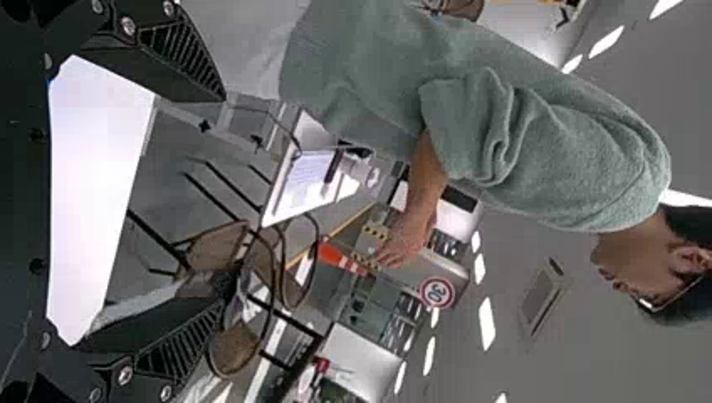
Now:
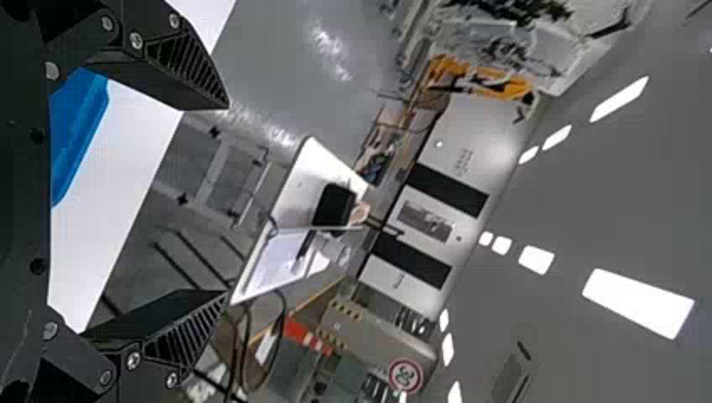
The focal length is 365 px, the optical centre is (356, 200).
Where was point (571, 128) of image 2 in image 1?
[623, 30]
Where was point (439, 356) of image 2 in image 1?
[470, 275]
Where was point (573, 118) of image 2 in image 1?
[626, 18]
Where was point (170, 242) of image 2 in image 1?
[201, 173]
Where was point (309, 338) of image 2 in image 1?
[345, 261]
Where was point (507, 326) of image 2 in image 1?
[540, 245]
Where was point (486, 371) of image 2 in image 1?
[517, 288]
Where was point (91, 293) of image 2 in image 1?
[115, 211]
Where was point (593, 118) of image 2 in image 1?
[653, 14]
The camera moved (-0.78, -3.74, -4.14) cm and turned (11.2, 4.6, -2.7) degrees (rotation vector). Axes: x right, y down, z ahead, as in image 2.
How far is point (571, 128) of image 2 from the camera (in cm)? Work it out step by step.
Same point in image 1: (623, 30)
Lens distortion: small
Corrected for the turn = (623, 30) rotated by (-11.2, -4.6, 2.7) degrees = (571, 127)
Disparity in y = 127 − 128 = -1 px, too small to triangulate
Depth ≈ 638.0 cm
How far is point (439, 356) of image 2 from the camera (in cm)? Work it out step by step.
Same point in image 1: (470, 275)
Lens distortion: small
Corrected for the turn = (470, 275) rotated by (-11.2, -4.6, 2.7) degrees = (439, 356)
Disparity in x = 439 − 439 = 0 px, too small to triangulate
Depth ≈ 742.2 cm
